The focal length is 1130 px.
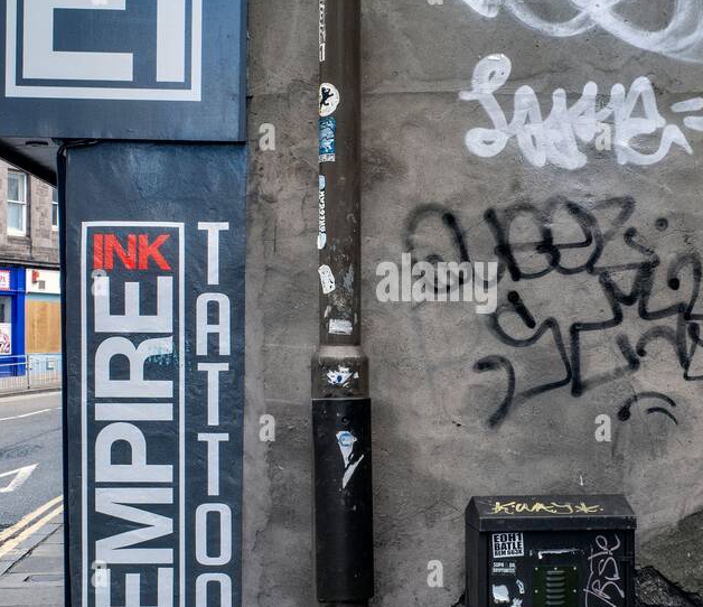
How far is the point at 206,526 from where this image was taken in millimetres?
5402

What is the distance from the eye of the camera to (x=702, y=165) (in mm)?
5416

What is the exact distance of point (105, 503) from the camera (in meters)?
5.40

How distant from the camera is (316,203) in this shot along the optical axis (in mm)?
5450

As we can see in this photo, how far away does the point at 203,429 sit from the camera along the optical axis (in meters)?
5.41

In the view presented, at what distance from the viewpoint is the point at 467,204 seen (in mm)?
5419

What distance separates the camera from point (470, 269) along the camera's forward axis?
5.42 metres

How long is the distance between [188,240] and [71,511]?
4.57 ft

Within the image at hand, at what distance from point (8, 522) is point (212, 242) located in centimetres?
827

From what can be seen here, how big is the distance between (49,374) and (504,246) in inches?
1315

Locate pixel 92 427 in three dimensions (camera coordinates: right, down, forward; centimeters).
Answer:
(-121, 58, 541)

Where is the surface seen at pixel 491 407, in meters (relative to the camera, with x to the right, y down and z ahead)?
(0.68, 0.50, 5.39)

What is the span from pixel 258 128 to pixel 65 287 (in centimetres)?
117

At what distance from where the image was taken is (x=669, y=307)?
5415 mm

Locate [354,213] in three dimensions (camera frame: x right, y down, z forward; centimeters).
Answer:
(2, -40, 504)

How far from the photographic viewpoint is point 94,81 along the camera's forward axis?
5419 mm

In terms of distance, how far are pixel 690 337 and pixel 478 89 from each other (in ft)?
5.20

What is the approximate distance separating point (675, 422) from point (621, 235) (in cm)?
95
